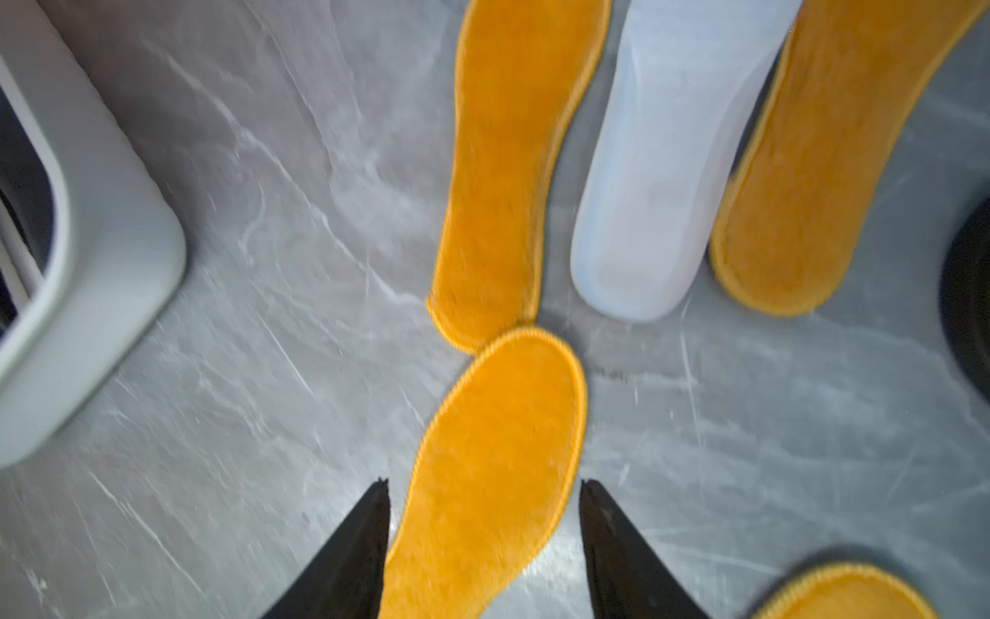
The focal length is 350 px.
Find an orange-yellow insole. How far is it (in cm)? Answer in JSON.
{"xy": [500, 450], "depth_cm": 18.4}
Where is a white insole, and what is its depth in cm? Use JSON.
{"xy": [696, 48], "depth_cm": 16.7}
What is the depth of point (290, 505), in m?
0.215
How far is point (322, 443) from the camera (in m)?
0.212
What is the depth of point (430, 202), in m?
0.204
